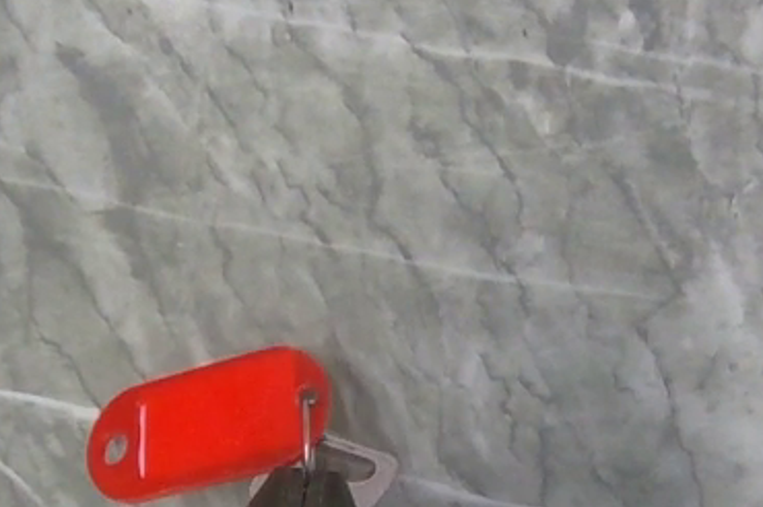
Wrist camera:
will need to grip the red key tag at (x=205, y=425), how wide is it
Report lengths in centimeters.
2.0 centimeters
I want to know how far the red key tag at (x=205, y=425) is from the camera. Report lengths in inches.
6.0 inches
